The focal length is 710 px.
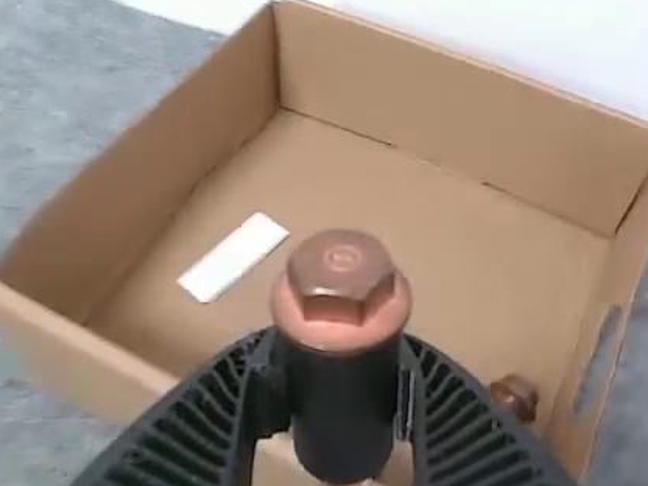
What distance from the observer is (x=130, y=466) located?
0.09 m

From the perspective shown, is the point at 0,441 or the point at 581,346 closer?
the point at 0,441

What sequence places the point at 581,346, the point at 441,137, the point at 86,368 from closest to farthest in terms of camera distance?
the point at 86,368 < the point at 581,346 < the point at 441,137

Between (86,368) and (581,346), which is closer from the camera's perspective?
(86,368)

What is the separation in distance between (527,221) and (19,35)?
29.3cm

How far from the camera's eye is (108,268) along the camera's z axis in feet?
0.96

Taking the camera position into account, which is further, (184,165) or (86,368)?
(184,165)

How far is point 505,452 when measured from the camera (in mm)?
94

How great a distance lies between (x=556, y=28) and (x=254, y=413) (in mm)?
285

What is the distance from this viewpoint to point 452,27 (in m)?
0.36

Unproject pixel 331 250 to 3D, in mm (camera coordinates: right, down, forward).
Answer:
(1, 1, 109)

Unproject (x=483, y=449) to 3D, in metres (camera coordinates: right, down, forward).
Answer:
(0.022, 0.028, 0.096)

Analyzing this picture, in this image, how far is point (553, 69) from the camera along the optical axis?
35.3 cm

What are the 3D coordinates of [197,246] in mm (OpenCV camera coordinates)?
(-56, 2, 315)

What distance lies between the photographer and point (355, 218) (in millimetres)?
329

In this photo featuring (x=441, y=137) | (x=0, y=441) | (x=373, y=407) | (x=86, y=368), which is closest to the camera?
(x=373, y=407)

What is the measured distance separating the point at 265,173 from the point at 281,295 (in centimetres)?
23.4

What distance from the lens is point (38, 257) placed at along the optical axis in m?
0.25

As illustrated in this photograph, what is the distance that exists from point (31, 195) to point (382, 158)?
16.5cm

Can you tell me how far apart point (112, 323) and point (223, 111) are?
10.7 cm

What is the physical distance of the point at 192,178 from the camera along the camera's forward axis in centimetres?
32.5

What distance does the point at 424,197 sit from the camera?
1.115 ft

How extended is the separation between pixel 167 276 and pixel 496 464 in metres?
0.23
